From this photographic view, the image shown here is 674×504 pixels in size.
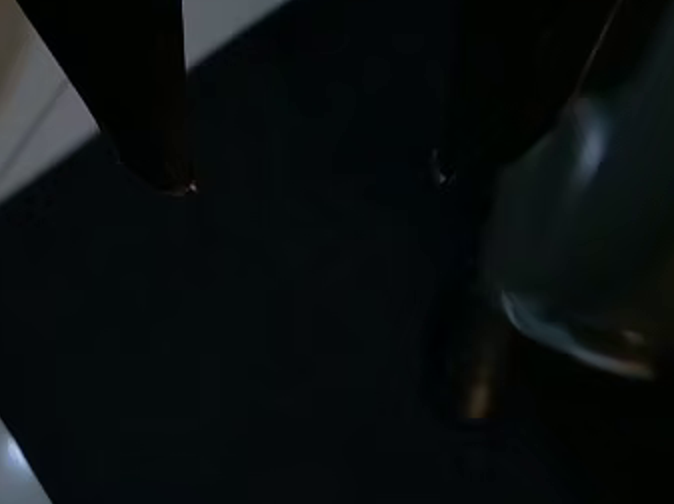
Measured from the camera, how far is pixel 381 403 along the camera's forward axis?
63.7 centimetres

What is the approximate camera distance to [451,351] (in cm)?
63.5

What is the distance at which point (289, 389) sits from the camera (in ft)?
2.127

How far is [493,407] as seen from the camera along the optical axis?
62.6cm

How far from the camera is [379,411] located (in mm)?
636

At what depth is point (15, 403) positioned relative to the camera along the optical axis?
2.219 ft

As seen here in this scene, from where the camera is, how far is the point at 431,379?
2.087 ft

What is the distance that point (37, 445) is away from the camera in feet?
2.176
